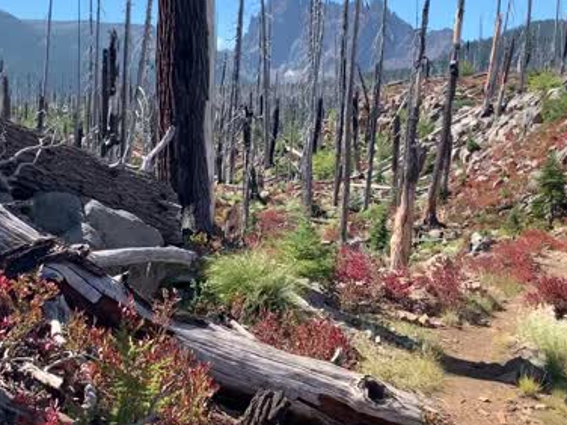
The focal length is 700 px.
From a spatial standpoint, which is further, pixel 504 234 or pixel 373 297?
pixel 504 234

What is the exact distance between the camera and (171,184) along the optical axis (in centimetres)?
760

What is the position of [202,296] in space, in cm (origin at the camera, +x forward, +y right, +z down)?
(614, -72, 74)

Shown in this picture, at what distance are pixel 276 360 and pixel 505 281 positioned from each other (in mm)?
8136

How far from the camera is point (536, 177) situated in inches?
873

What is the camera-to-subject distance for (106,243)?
5552mm

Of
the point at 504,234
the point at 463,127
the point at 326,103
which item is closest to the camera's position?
the point at 504,234

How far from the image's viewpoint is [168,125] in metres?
7.56

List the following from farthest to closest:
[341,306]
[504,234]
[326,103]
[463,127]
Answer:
[326,103]
[463,127]
[504,234]
[341,306]

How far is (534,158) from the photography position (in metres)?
28.0

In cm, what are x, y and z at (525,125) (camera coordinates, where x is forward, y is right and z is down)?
(3223, 1095, -394)

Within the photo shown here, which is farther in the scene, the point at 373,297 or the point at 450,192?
the point at 450,192

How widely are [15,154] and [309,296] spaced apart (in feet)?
12.7

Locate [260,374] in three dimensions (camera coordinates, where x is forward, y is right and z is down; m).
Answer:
(4.54, -0.15, 1.05)

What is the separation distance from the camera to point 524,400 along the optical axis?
20.7ft

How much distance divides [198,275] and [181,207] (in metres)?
1.38

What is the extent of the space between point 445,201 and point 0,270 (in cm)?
2660

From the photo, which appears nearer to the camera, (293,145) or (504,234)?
(504,234)

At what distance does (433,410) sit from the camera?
5.61m

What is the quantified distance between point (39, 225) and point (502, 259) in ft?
34.4

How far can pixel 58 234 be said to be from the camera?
528 cm

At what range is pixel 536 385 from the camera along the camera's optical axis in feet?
21.3

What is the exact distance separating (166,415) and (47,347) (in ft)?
2.36
